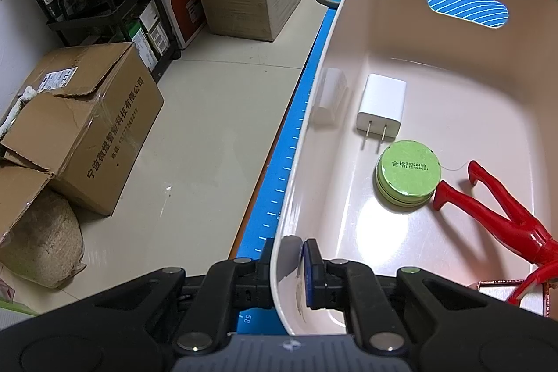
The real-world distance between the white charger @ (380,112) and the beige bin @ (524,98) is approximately 16.8 cm.
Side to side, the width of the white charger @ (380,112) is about 3.5 cm.
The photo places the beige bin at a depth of 26.6 cm.
